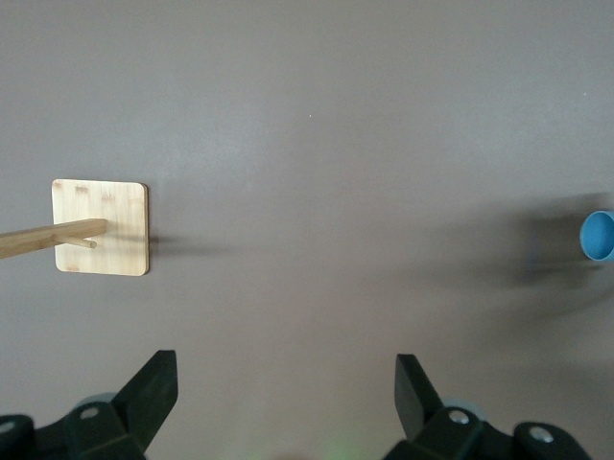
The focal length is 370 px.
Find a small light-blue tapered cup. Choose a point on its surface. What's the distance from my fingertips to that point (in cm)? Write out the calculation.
Where the fingertips would meet: pixel (286, 374), depth ≈ 16.4 cm
Small light-blue tapered cup: pixel (598, 227), depth ≈ 56.7 cm
Ahead = object depth - fingertip depth = 56.7 - 16.4 = 40.3 cm
Right of the fingertips ≈ 45.4 cm
Down from the fingertips ≈ -7.2 cm
Distance = √(ahead² + right² + down²) = √(40.3² + 45.4² + (-7.2)²) = 61.1 cm
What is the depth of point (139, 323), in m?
0.662
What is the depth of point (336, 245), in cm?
62.8
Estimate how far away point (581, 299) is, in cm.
62.4
